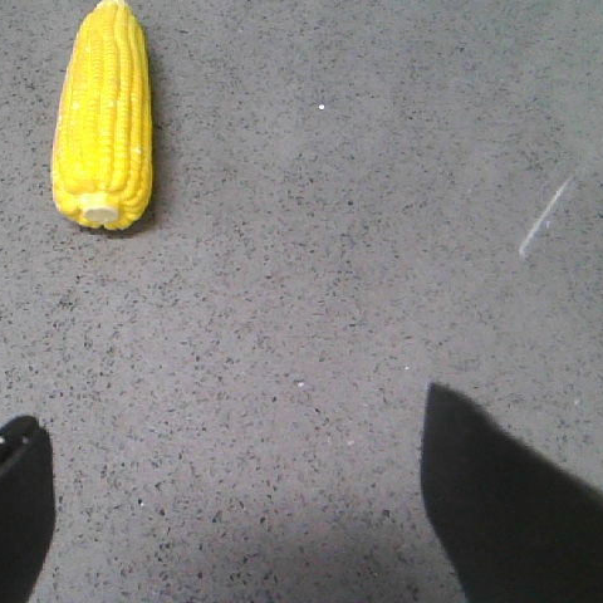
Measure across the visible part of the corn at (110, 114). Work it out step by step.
True size ≈ 4.8 cm
Endpoints: (58, 114), (150, 114)
Size in the image = 150 - 58 = 92 px
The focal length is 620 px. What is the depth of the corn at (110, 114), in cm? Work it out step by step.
Depth = focal length * true size / size in the image = 620 * 4.8 / 92 = 32.3 cm
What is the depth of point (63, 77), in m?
0.401
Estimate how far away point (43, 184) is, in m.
0.350
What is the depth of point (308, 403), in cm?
28.8
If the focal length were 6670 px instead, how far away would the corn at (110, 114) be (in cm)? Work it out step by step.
Depth = focal length * true size / size in the image = 6670 * 4.8 / 92 = 348.0 cm
